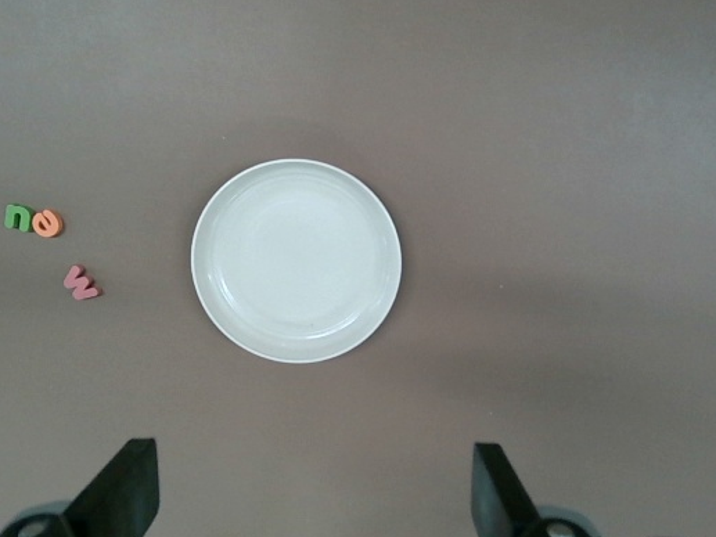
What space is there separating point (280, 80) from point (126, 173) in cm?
17.3

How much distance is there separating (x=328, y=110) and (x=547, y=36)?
0.692 ft

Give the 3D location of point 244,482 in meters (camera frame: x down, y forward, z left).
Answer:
(0.235, 0.590, 0.125)

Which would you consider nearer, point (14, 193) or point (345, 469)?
point (14, 193)

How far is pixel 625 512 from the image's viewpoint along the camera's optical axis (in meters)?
0.597

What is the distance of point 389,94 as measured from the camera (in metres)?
0.495

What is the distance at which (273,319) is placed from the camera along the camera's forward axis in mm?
541

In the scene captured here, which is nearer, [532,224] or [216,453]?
[532,224]

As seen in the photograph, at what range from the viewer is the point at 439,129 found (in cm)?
50.3

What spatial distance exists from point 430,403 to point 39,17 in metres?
0.529

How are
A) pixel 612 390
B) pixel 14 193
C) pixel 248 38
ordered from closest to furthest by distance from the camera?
1. pixel 248 38
2. pixel 14 193
3. pixel 612 390

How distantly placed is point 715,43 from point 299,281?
0.446 meters

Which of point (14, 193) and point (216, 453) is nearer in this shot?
point (14, 193)

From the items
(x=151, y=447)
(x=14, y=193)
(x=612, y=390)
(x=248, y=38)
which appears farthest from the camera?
(x=612, y=390)

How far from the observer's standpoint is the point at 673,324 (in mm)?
547

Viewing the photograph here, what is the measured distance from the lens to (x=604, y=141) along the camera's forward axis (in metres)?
0.506

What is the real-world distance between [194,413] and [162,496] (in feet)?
0.363

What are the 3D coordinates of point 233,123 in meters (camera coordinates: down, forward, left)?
(-0.136, 0.501, 0.117)

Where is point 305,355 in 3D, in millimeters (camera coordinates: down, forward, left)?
(87, 539, 53)

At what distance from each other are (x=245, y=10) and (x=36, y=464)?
0.526 metres

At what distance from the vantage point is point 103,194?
0.516m

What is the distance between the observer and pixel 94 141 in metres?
0.504

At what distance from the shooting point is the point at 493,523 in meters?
0.127
